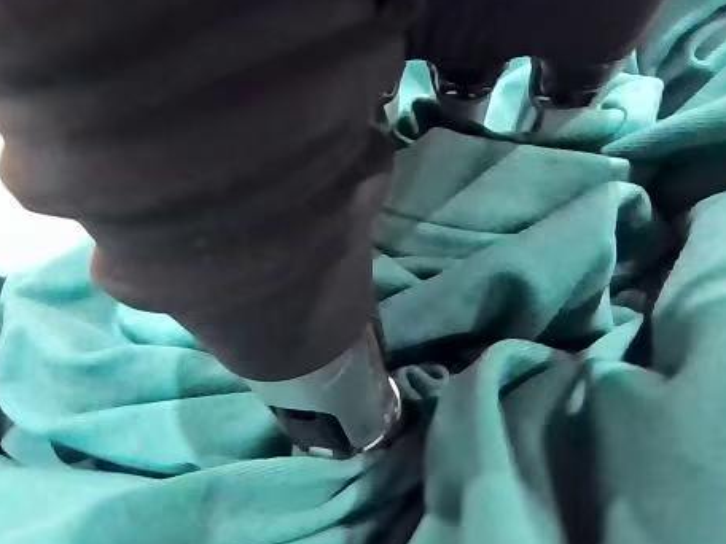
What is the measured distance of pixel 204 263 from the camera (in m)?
0.064

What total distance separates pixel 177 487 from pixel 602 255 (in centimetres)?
9.6

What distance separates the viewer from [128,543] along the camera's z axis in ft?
0.279

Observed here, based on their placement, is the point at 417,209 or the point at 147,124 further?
the point at 417,209

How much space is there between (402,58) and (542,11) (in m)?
0.029

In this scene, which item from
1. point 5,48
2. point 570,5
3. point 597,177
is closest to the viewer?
point 5,48

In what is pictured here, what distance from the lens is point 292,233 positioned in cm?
6.5

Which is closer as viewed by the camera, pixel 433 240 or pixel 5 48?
pixel 5 48

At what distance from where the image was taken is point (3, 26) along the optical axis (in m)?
0.042

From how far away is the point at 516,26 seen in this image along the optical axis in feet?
0.264

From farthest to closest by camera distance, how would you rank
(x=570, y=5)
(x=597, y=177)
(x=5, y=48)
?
(x=597, y=177)
(x=570, y=5)
(x=5, y=48)

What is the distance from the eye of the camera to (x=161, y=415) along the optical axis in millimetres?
102

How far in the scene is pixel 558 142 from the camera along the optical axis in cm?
11.7

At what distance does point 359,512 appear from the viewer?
8.9cm

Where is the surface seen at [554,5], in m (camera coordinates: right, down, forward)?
(0.030, -0.041, 0.078)

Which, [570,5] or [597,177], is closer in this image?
[570,5]

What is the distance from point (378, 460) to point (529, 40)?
0.081 metres

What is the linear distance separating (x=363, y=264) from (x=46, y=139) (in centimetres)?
4.1

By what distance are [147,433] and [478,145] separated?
97mm

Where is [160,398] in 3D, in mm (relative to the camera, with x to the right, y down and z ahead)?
(-45, 28, 106)

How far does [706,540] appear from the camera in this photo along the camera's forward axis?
0.071 metres

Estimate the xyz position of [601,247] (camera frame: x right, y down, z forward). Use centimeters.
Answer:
(4.9, -0.5, 10.0)

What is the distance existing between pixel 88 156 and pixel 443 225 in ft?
0.251
